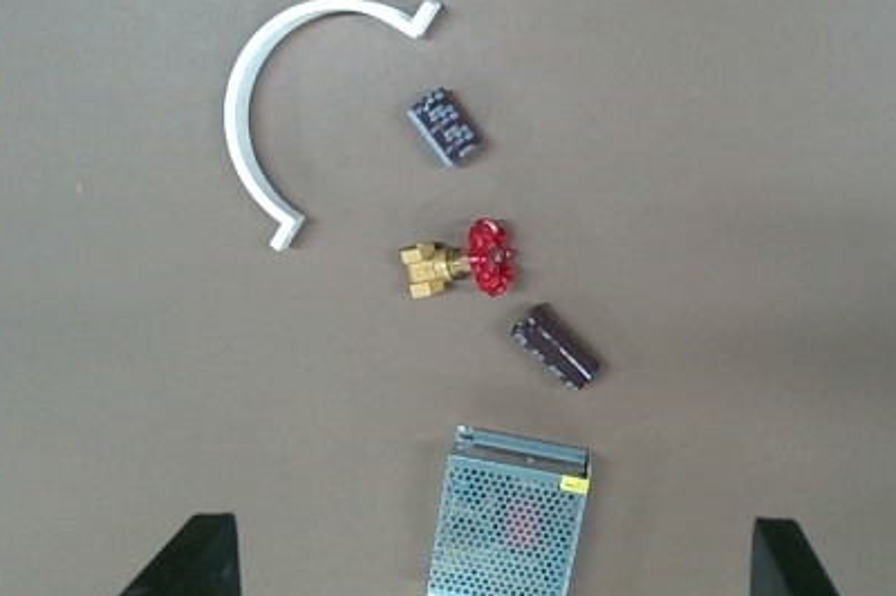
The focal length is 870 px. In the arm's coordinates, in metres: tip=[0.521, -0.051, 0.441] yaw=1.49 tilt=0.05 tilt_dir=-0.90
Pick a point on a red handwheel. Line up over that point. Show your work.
Red handwheel: pixel (489, 256)
Going straight down, the gripper lands at: (559, 248)
Gap right in the picture ≈ -0.044 m
Gap up in the picture ≈ 0.001 m
Picture right, in the arm's axes = (cos(yaw), sin(yaw)) = (cos(1.49), sin(1.49)) = (0.081, 0.997)
Picture up, in the arm's axes = (-sin(yaw), cos(yaw)) = (-0.997, 0.081)
Move = gap right × picture right + gap up × picture up = -0.044 × (0.081, 0.997) + 0.001 × (-0.997, 0.081) = (-0.005, -0.044) m
Goal = tip + move = (0.521, -0.051) + (-0.005, -0.044) = (0.516, -0.095) m
Length of the move = √((-0.005)² + (-0.044)²) = 0.044 m
Lined up before moving (within 0.02 m)? 0.044 ≥ 0.02, so no
